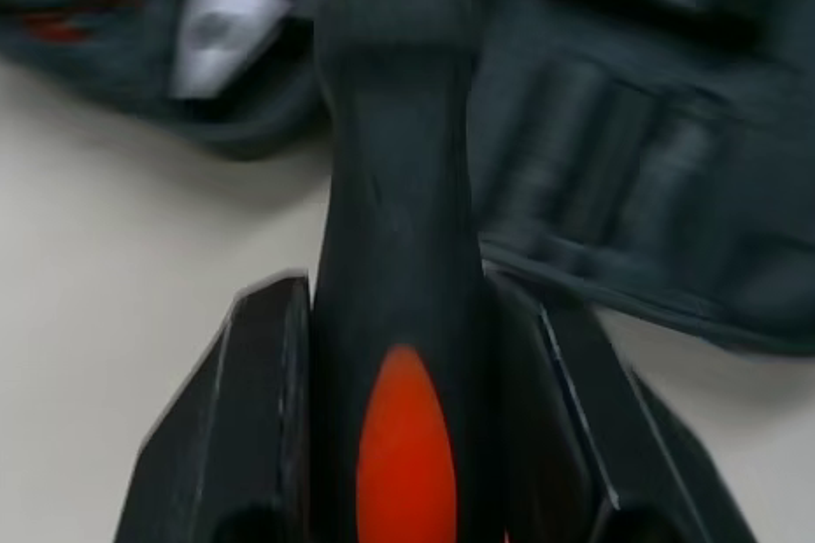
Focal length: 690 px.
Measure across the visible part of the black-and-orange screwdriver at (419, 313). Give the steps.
Physical size ≈ 2.0 cm
Endpoints: (314, 313), (488, 313)
Apparent size = 488 − 314 = 174 px
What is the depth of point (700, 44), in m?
0.19
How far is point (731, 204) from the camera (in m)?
0.18
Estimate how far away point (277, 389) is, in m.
0.06
